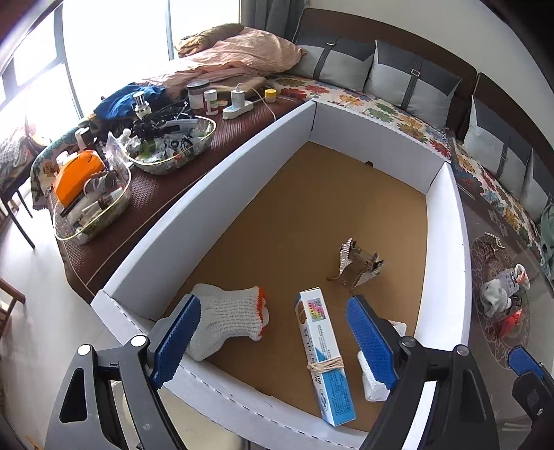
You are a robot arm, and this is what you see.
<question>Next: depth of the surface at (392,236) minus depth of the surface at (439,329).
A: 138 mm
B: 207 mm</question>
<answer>A</answer>
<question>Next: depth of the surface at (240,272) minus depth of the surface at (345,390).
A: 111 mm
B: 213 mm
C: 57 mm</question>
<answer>A</answer>
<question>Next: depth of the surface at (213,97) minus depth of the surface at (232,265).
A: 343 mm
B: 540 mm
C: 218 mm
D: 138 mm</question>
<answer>A</answer>
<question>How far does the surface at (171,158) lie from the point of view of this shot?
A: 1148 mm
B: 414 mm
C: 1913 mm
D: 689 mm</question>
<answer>B</answer>
